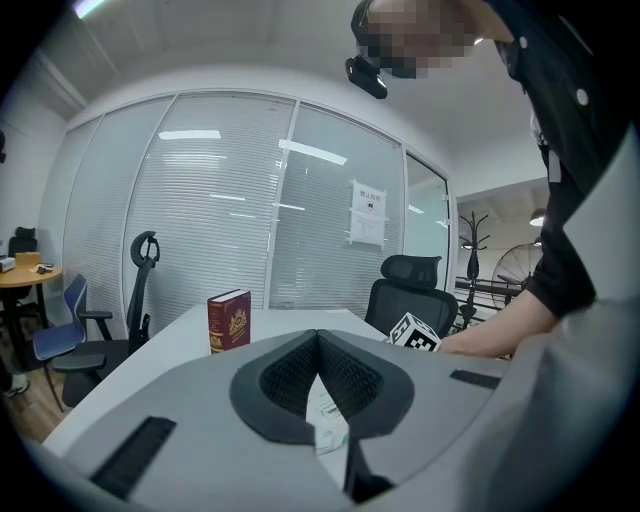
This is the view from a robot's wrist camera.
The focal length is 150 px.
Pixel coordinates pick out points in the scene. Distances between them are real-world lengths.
How far does point x=383, y=135 sit from point x=260, y=298? -> Looks like 175.9 centimetres.
What's the range from the camera to point x=260, y=298? -> Close to 89.0 centimetres.
distance camera point x=400, y=283 -> The camera is 70.3 centimetres from point x=400, y=283.
How far is point x=257, y=243 from where the picture was taken? -> Its depth is about 88.3 centimetres.
What's the distance from my viewpoint to point x=332, y=189? -> That's 101.4 centimetres.
Does point x=378, y=259 fall at a range of less than 200 centimetres from the camera? -> Yes.
